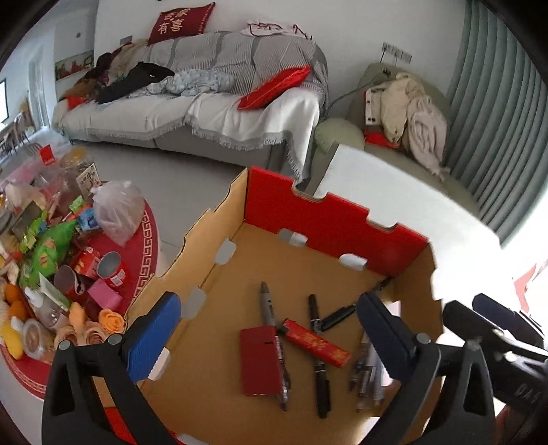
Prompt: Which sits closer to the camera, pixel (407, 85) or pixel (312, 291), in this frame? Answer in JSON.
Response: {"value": "pixel (312, 291)"}

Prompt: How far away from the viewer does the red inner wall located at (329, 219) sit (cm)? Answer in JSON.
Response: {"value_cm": 24}

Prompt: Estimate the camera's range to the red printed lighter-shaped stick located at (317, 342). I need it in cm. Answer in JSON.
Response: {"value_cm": 18}

